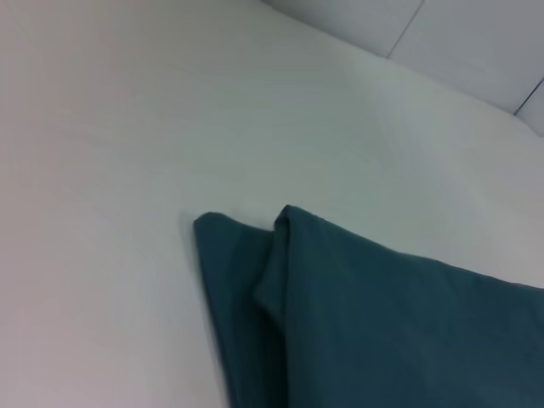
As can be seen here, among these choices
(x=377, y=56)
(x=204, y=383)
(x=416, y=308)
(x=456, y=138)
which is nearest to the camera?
(x=204, y=383)

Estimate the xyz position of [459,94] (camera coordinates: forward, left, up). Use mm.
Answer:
(1088, -401, 235)

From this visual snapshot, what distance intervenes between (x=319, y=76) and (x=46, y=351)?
0.59 m

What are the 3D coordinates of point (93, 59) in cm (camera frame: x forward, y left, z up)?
(45.7, 15.2, 13.0)

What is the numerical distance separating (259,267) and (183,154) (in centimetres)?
12.1

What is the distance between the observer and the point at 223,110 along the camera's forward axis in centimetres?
50.0

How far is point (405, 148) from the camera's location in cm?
66.6

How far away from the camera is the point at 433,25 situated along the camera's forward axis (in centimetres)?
100.7

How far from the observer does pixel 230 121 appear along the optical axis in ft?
1.61

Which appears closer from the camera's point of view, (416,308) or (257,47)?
(416,308)

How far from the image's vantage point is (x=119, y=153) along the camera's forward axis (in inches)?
14.42

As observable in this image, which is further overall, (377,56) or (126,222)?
(377,56)

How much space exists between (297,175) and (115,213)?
195mm

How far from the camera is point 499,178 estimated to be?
2.482 ft

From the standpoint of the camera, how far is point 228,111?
50.2 cm

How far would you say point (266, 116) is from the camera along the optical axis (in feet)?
1.76

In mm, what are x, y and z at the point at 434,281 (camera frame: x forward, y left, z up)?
(417, -134, -60)

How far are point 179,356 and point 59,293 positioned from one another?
0.217ft

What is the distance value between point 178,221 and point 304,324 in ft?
0.34

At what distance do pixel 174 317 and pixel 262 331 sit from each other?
0.173 feet

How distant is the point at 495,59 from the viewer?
3.576 ft

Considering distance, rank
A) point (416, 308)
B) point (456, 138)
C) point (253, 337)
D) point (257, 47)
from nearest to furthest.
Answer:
1. point (253, 337)
2. point (416, 308)
3. point (257, 47)
4. point (456, 138)
